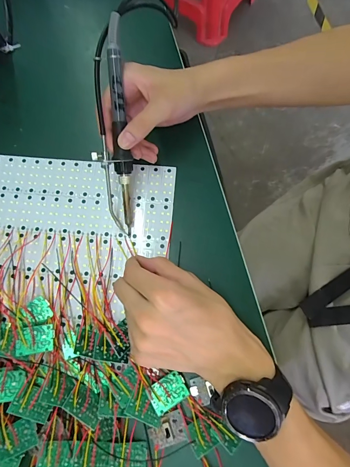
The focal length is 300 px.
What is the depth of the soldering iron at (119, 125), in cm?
31.2
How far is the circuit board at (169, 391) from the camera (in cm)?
28.7
